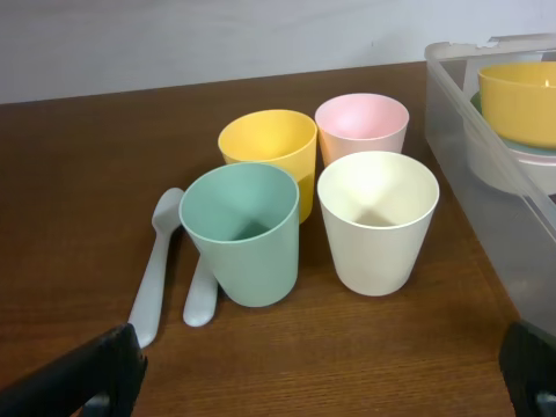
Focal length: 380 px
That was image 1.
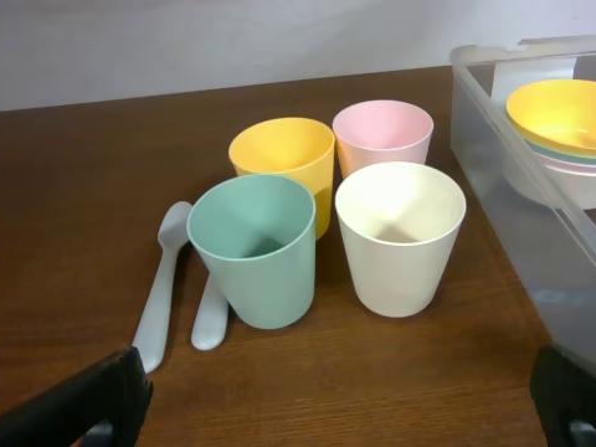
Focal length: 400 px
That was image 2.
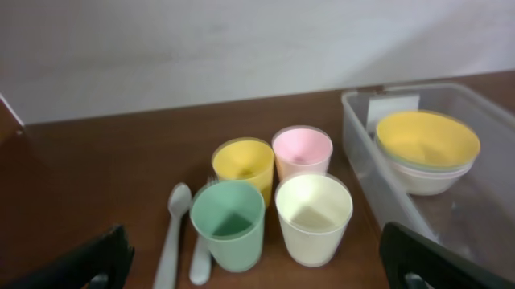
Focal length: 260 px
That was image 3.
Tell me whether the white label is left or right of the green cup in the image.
right
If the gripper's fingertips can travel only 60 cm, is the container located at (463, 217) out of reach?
no
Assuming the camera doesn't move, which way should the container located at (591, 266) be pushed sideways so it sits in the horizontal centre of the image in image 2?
left
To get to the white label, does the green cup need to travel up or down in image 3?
up
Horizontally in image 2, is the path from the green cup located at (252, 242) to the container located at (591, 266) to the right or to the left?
right
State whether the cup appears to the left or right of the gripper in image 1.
right
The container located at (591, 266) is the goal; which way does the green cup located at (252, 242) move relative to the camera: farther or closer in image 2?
closer
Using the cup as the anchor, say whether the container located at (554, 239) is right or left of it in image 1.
right
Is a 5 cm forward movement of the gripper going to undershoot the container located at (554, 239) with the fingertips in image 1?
yes
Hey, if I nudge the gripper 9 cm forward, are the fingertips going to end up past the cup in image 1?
no
